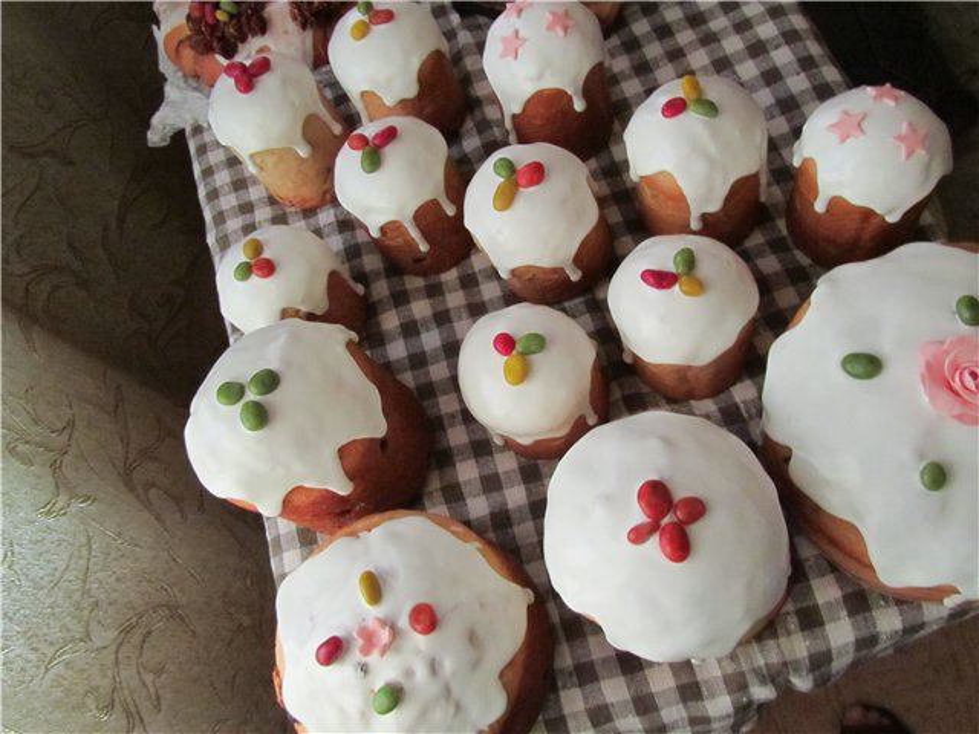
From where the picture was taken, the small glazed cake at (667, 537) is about 18.9 inches away.
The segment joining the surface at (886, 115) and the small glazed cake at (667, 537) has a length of 8.7 inches.
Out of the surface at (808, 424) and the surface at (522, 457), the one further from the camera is the surface at (522, 457).
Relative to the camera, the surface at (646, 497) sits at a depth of 19.1 inches.
